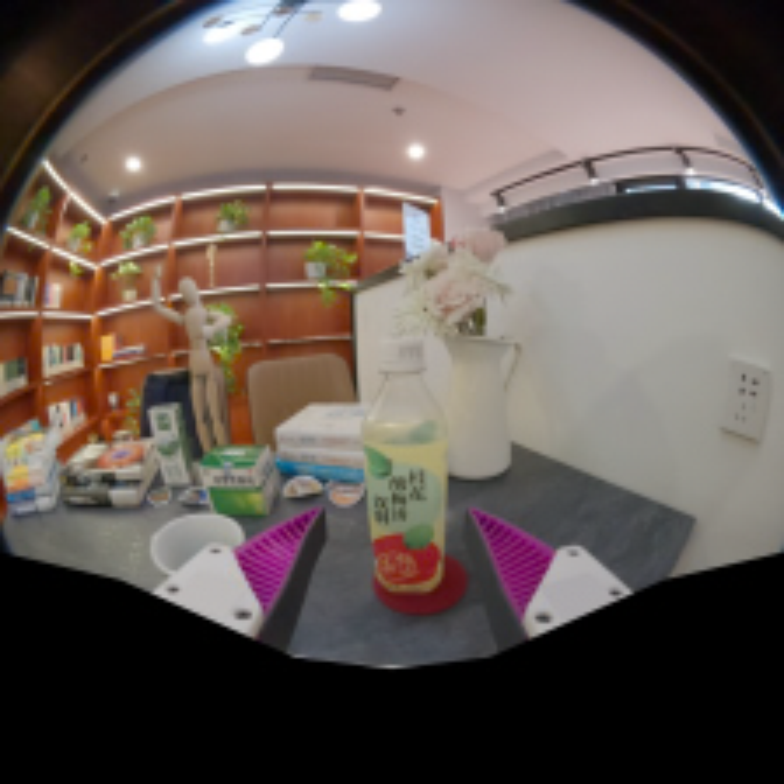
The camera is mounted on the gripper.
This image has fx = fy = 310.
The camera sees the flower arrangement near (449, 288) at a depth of 36.1 cm.
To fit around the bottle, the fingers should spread 5.1 cm.
